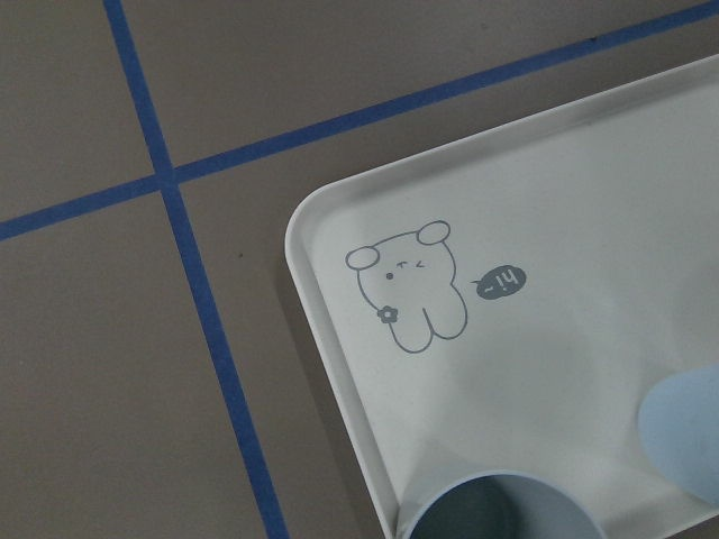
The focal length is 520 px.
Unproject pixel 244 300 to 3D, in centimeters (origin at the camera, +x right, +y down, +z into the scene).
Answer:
(-6.1, 1.5, 27.6)

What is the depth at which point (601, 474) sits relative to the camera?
262 millimetres

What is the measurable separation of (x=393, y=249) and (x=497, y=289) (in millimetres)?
59

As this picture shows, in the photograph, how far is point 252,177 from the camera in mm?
290

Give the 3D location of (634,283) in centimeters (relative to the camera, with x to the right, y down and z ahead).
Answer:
(14.8, 0.6, 28.2)

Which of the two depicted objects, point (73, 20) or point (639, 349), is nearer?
point (639, 349)

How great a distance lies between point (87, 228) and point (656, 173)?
1.040ft

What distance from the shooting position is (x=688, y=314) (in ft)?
0.918

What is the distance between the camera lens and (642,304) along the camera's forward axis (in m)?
0.280

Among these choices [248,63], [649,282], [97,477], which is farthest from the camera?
[248,63]

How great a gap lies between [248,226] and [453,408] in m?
0.144

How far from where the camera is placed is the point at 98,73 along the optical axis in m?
0.299

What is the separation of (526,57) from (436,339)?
0.177 metres

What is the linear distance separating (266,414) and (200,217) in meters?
0.111

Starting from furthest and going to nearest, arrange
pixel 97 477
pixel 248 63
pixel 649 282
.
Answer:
pixel 248 63 → pixel 649 282 → pixel 97 477

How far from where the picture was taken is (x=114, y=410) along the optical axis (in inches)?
10.33

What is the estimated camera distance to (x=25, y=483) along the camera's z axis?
0.834 ft

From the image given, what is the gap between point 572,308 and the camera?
278 mm

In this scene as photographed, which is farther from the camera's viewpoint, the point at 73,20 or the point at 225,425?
the point at 73,20

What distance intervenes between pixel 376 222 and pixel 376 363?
0.247 ft

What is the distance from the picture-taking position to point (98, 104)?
0.970 feet

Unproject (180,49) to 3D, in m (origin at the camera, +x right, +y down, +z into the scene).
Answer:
(-0.105, -0.130, 0.304)
